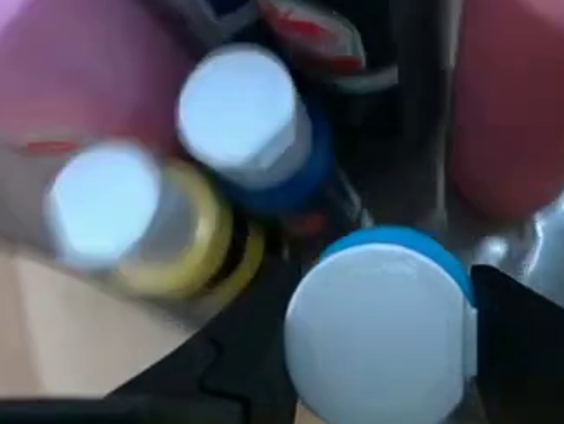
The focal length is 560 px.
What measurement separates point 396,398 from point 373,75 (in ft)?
0.284

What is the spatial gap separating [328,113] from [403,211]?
2.39 inches

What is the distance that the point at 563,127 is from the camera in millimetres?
105

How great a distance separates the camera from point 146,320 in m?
0.230

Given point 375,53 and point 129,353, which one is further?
point 129,353

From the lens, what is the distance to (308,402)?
0.270ft

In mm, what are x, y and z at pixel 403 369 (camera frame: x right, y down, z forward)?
(17, 22, 80)

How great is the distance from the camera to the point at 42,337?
0.240m

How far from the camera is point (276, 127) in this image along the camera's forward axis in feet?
0.403

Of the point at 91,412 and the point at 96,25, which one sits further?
the point at 96,25

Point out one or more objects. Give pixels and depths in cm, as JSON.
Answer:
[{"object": "pale cap", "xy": [375, 331], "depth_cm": 8.1}]

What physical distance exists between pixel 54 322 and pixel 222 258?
0.391 ft

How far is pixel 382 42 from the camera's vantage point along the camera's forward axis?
0.418 feet

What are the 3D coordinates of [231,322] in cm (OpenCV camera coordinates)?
(-0.7, 1.5, 8.0)

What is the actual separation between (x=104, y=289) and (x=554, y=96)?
0.632 feet

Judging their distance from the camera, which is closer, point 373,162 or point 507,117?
point 507,117

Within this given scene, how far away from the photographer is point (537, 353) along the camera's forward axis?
0.072m

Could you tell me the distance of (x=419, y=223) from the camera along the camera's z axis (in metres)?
0.208
